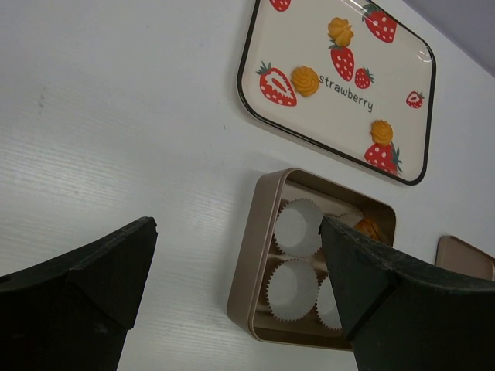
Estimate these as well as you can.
Question: Which of the gripper's sides, right or left, faces away from the paper cup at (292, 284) from the wrist camera's view?
Answer: Left.

Question: After exchanging the two side halves of this picture, would the right half contain the part of the tray at (375, 79)?
Answer: No.

